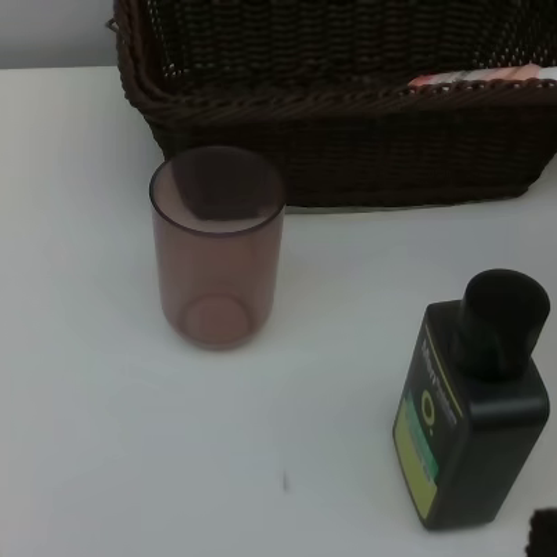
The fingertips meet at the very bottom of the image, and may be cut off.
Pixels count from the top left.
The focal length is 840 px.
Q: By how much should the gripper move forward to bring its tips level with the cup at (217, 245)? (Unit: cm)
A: 28.5
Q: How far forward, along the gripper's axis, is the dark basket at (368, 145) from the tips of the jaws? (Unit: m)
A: 0.397
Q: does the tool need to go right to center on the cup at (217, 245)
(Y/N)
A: N
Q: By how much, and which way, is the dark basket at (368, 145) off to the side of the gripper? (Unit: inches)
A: right 3.0
